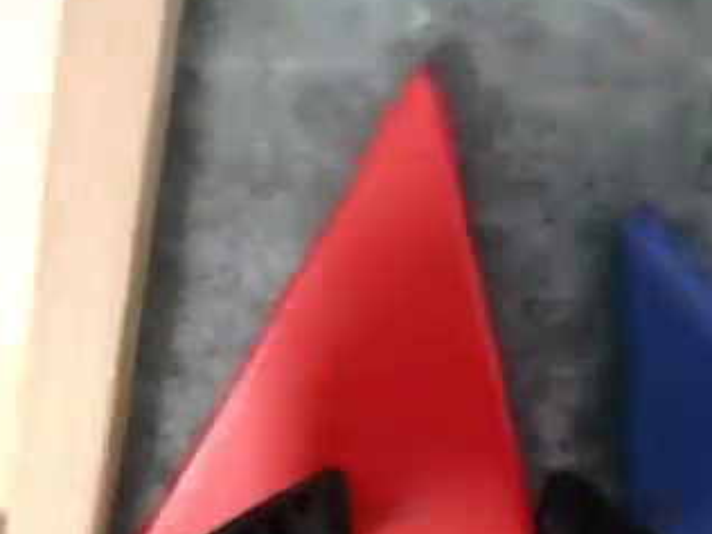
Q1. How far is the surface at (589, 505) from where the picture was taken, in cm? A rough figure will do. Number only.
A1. 11

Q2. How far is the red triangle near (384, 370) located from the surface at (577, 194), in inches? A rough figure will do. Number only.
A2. 1

